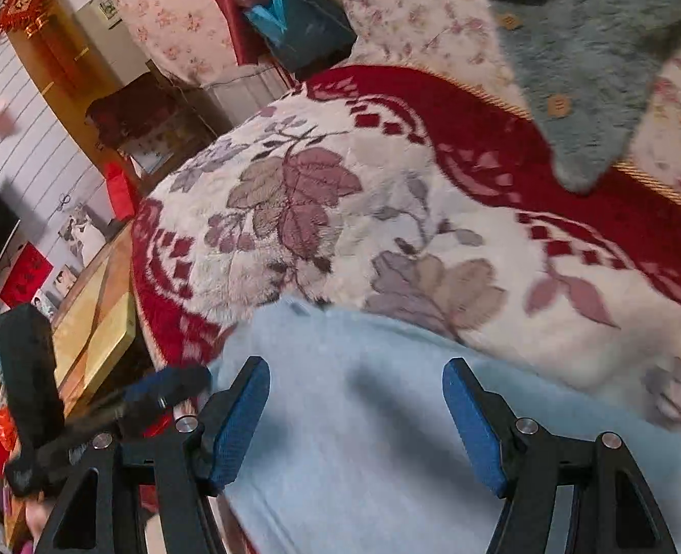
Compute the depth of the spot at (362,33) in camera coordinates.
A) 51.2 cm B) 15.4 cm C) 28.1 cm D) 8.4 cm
A
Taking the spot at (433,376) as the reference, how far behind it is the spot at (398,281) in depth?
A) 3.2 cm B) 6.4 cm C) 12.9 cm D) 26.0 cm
C
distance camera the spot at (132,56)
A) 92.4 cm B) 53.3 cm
A
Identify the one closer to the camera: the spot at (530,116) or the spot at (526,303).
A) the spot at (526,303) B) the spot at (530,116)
A
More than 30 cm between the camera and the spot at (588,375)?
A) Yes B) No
B
